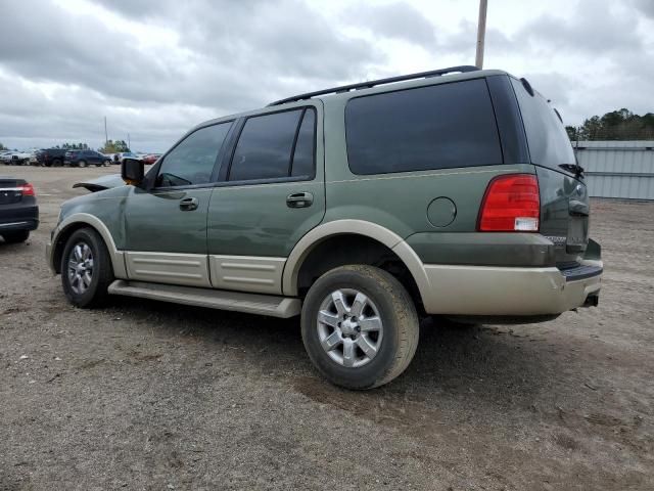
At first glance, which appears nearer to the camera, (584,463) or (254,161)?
(584,463)

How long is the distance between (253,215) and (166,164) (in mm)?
1360

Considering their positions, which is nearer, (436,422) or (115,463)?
(115,463)

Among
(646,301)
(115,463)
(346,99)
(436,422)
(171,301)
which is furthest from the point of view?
(646,301)

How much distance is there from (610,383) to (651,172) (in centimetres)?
1967

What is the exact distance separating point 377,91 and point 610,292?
4503 millimetres

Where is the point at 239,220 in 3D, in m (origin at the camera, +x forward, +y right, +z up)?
(3.84, -0.64, 0.18)

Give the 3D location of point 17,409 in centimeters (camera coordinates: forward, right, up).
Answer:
(300, -178, -94)

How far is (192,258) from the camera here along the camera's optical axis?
416cm

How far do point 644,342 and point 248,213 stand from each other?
354 cm

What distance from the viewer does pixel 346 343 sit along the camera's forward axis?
129 inches

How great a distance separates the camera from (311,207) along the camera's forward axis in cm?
348

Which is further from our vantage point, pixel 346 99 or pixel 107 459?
pixel 346 99

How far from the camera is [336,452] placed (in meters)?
2.63

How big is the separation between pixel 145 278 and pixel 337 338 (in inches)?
84.2

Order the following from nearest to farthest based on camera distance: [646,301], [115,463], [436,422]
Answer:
[115,463] < [436,422] < [646,301]

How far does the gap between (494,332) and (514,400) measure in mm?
1420

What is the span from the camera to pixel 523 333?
4668 millimetres

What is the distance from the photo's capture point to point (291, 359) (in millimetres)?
3889

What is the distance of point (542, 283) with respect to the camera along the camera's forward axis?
2.78 m

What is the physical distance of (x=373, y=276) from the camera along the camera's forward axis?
10.4 ft

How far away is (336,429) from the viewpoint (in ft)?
9.39

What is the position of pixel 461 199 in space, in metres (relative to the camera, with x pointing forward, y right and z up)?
(2.90, 0.75, 0.25)
